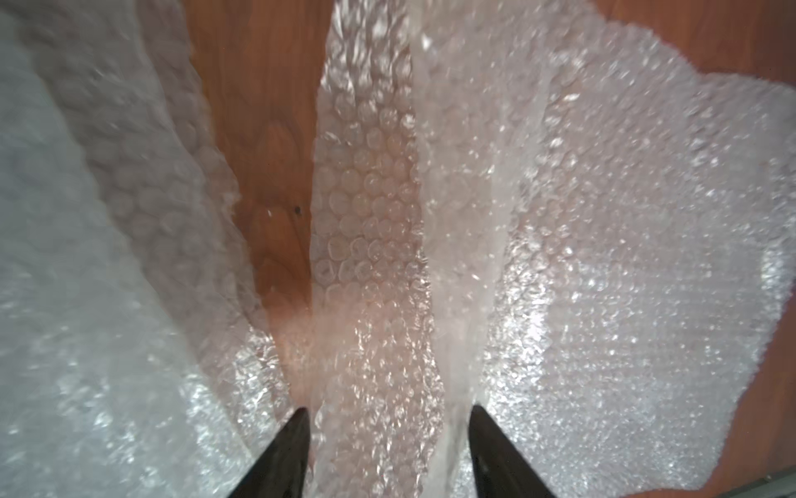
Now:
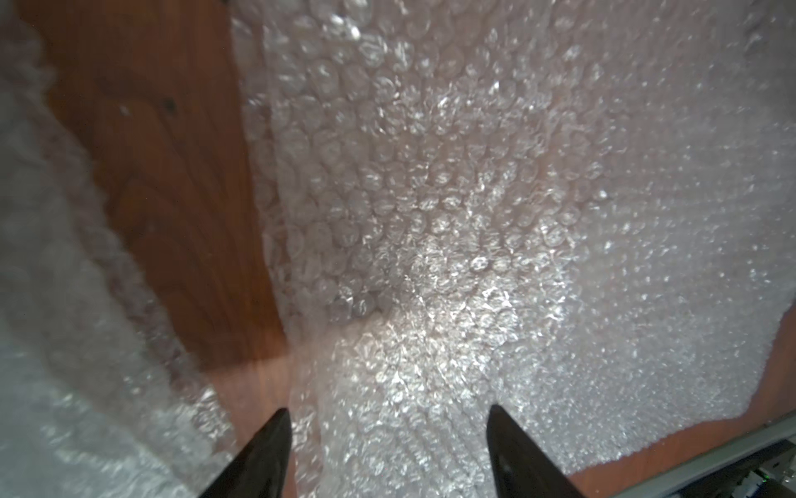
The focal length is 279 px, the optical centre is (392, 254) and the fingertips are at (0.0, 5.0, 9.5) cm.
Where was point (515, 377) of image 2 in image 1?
[488, 401]
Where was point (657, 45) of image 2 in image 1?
[621, 148]
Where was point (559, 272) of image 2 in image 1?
[528, 306]
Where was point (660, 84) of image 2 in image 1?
[623, 177]
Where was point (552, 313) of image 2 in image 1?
[520, 341]
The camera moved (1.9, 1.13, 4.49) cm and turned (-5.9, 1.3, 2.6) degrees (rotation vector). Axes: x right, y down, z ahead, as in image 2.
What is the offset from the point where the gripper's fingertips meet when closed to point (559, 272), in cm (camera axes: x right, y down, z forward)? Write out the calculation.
Match in image 1: (528, 306)
Lens distortion: small, but non-square pixels can throw off triangulation
Depth by eye ≈ 14.3 cm
Right of the camera = (x - centre x) * depth / focal length = (559 - 392) * 14.3 / 279 = 8.6 cm
Down from the camera = (y - centre y) * depth / focal length = (272 - 254) * 14.3 / 279 = 0.9 cm
From the fingertips = (right, down, depth) - fingertips = (8.6, 0.9, 14.3) - (0.0, 5.0, 9.5) = (8.6, -4.1, 4.8) cm
Between the fingers? no
